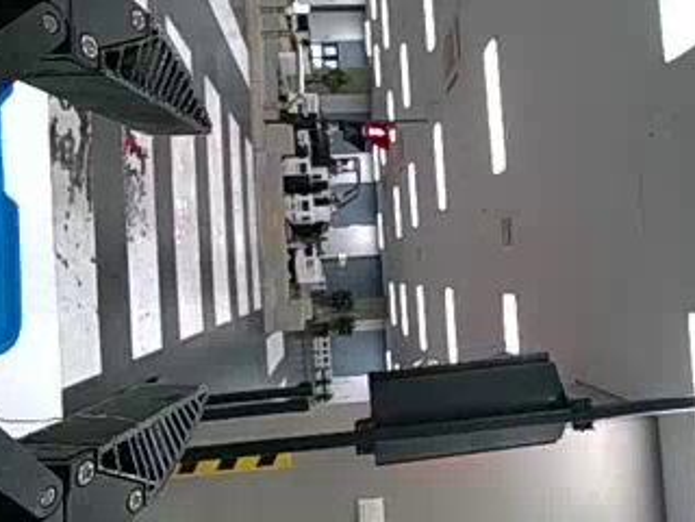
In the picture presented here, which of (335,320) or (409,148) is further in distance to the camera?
(335,320)

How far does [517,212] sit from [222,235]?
2693mm

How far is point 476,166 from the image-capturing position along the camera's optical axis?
508.1 centimetres

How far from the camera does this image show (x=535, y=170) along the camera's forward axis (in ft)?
11.89

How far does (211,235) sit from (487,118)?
289.0 cm

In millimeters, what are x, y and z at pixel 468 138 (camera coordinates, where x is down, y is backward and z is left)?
(-1411, -5307, -1388)

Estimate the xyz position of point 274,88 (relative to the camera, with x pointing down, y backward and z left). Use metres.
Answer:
(-2.628, -7.191, 1.092)

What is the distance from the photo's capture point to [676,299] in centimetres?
213.2

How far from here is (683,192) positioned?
2050 mm

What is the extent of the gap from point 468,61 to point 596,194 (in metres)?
3.00

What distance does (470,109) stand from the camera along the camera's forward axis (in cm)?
518.6

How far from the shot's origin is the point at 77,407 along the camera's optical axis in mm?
1927

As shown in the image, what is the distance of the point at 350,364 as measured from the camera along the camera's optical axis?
12.20m

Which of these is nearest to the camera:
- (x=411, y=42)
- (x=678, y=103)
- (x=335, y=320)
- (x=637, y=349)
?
(x=678, y=103)

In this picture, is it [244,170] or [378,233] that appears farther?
[378,233]

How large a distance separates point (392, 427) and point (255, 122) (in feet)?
18.30

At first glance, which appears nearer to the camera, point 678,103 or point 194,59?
point 678,103

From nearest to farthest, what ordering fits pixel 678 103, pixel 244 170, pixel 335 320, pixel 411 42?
pixel 678 103, pixel 244 170, pixel 411 42, pixel 335 320

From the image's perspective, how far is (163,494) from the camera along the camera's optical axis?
2251mm

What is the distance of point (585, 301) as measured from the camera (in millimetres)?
2985

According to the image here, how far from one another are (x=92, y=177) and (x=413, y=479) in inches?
80.83

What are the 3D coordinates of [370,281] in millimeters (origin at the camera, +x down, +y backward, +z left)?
(535, -12263, -615)

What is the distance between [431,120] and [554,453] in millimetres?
5477
